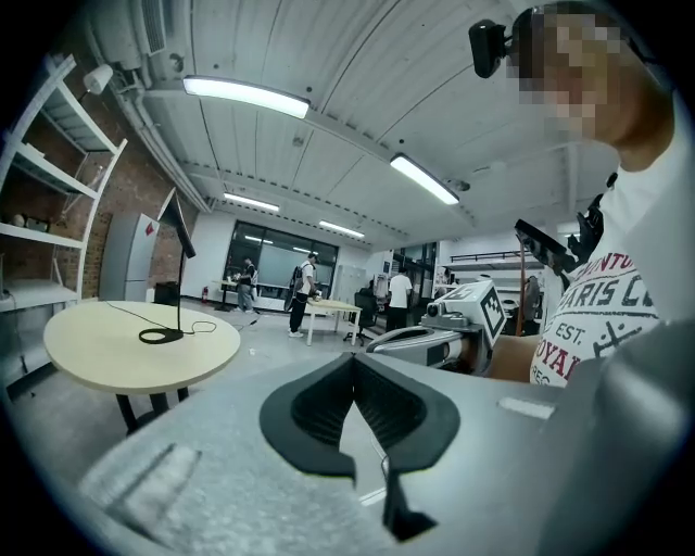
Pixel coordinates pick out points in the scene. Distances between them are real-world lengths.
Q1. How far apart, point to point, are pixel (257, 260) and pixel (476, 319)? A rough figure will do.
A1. 5.2 metres

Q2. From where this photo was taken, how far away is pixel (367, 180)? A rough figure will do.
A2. 2.4 metres

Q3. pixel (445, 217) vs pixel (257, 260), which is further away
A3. pixel (257, 260)

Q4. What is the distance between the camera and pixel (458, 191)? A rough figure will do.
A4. 2.1 metres

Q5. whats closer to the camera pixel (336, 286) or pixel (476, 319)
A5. pixel (476, 319)

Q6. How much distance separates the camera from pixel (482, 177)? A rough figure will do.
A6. 1.6 metres

